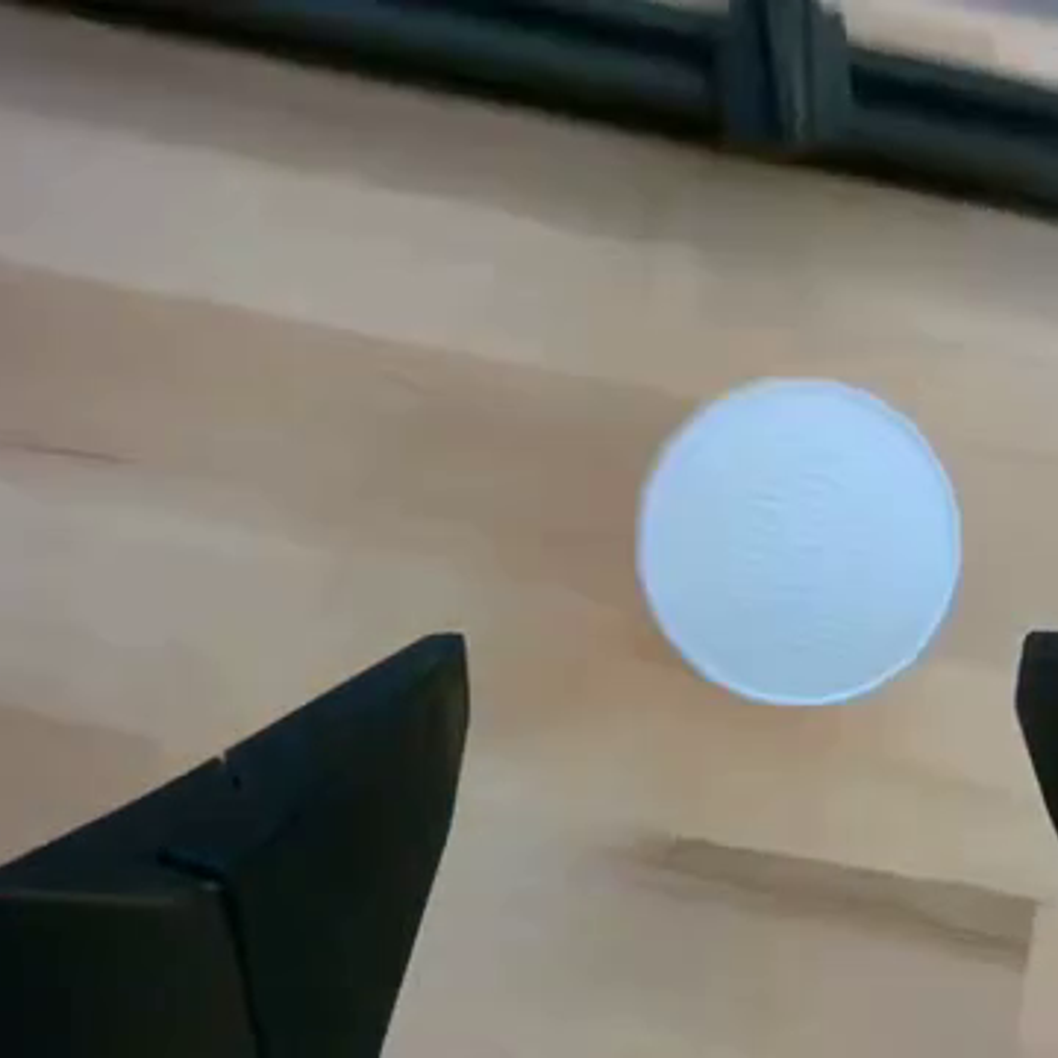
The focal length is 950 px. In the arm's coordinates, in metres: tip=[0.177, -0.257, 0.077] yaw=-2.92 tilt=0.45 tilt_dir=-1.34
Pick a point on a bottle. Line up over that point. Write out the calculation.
Bottle: at (797, 542)
Spot straight below the gripper: (741, 672)
Gap right in the image ~ 0.009 m
Gap up in the image ~ 0.018 m
Image right, in the arm's axes = (cos(yaw), sin(yaw)) = (cos(-2.92), sin(-2.92)) = (-0.976, -0.220)
Image up, in the arm's axes = (-sin(yaw), cos(yaw)) = (0.220, -0.976)
Move = gap right * image right + gap up * image up = 0.009 * (-0.976, -0.220) + 0.018 * (0.220, -0.976) = (-0.005, -0.020) m
Target = tip + move = (0.177, -0.257) + (-0.005, -0.020) = (0.172, -0.277) m
Length of the move = sqrt((-0.005)**2 + (-0.020)**2) = 0.021 m
Lined up before the move (within 0.02 m)? 0.021 >= 0.02, so no
